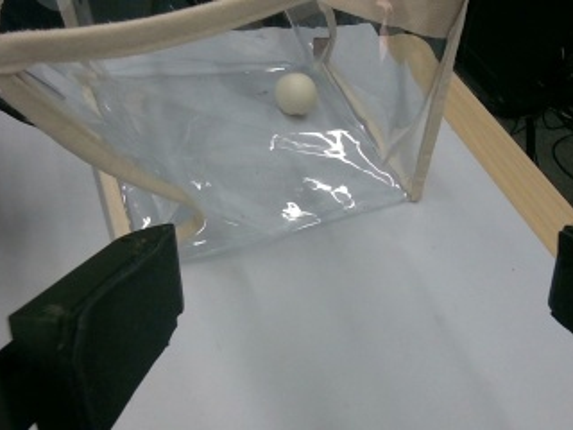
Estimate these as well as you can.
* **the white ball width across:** 3.9 cm
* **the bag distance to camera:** 38.3 cm
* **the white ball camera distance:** 36.8 cm
